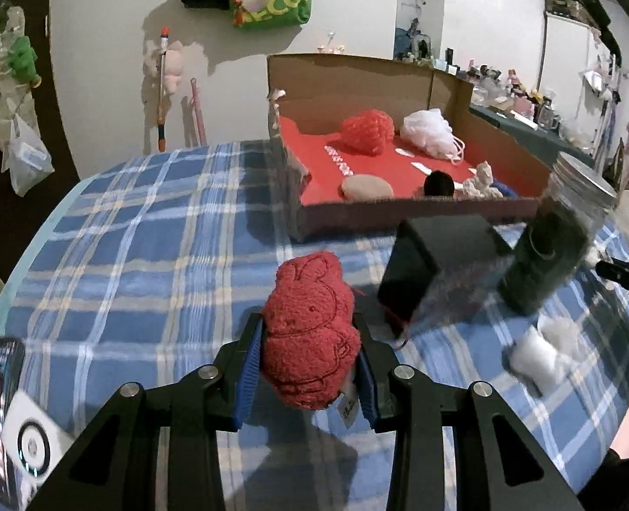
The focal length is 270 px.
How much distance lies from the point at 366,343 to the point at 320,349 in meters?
0.017

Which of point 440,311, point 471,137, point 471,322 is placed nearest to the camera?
point 440,311

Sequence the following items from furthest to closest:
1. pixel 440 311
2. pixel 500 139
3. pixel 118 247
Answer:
pixel 500 139, pixel 118 247, pixel 440 311

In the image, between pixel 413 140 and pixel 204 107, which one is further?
pixel 204 107

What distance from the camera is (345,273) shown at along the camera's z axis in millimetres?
199

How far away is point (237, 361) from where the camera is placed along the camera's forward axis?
0.079 meters

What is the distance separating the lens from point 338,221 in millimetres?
212

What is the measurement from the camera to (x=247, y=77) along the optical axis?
1.000 metres

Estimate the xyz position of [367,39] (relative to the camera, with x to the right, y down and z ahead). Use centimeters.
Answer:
(26.8, -103.5, 96.2)

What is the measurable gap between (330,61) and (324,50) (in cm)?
86.9

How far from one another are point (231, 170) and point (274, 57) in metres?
0.188

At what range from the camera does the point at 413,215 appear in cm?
22.2

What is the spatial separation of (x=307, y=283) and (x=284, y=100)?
0.353m

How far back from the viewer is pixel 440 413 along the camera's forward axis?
0.183 ft

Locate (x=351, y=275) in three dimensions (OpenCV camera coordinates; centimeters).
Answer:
(2.8, 1.5, 19.7)

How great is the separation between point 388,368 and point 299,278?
0.181ft

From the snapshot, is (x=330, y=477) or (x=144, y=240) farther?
(x=144, y=240)

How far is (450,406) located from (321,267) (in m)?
0.080

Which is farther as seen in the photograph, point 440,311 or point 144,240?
point 144,240

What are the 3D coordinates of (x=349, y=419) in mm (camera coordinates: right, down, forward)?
(15, 69, 97)

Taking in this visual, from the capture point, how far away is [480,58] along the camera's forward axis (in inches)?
41.25

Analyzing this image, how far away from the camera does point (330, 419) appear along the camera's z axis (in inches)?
4.84

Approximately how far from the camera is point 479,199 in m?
0.216
